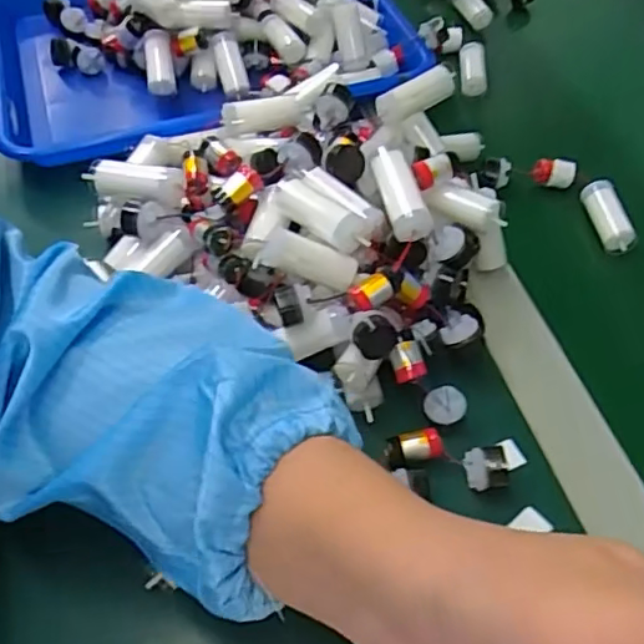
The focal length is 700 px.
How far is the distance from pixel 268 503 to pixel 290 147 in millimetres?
225

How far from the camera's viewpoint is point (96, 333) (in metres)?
0.293

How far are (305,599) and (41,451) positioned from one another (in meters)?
0.123

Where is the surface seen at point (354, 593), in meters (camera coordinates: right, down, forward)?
(0.011, 0.089, 0.230)

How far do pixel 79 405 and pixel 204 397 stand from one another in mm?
65

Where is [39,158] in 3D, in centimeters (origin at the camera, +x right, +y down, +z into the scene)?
(-20.1, -11.6, 50.4)

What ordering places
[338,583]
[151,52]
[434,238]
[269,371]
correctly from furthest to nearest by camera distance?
[151,52] → [434,238] → [269,371] → [338,583]

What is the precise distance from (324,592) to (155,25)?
17.90 inches

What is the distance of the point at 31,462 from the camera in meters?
0.289

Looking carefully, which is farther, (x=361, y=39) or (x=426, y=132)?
(x=361, y=39)

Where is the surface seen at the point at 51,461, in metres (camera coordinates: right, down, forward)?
(-0.109, 0.056, 0.286)

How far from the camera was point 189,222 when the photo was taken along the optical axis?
0.395 metres

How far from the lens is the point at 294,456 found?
0.816 feet

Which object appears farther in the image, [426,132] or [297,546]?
[426,132]

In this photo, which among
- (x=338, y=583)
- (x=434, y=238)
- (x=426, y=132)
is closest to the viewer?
(x=338, y=583)

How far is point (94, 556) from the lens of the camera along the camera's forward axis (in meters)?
0.322

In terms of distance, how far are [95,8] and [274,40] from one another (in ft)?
0.531

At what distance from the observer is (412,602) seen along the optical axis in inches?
8.11

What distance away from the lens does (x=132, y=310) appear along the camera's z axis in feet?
1.020

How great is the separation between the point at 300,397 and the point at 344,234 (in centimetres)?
12.8

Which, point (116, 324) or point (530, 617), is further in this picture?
point (116, 324)

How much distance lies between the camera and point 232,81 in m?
0.556

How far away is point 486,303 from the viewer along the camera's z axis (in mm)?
440
